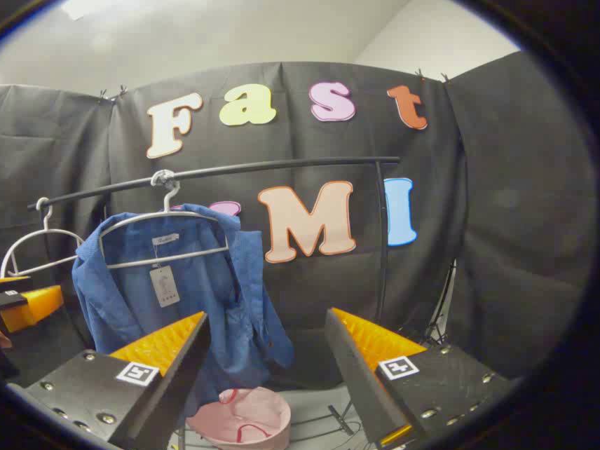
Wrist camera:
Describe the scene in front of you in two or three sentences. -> A blue garment with a tag hangs on a pale hanger from a dark rail, with another hanger to its left. Behind it, large colorful letters are fixed to a black cloth backdrop, and a pink container sits below. Two dark gripper jaws with orange inner pads reach in from the bottom of the view.
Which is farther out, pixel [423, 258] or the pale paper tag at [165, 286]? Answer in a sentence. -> I'd go with pixel [423, 258].
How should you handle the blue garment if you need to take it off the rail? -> Grip its hanger near the hook and lift it gently clear of the rail, so the fabric doesn't snag or slip off.
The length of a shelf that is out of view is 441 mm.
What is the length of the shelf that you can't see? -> The shelf is 441 mm long.
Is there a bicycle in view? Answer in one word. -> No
